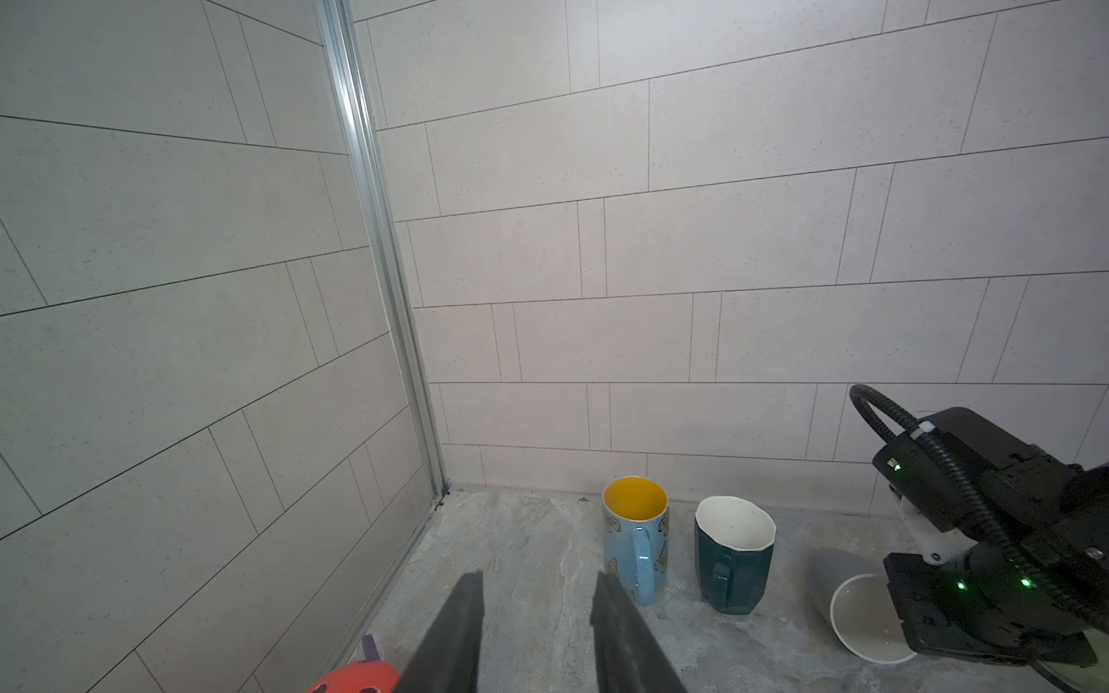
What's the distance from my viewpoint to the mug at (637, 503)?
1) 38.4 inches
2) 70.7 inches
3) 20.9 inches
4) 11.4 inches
3
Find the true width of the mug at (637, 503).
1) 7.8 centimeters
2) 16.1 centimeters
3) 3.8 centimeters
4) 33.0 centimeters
1
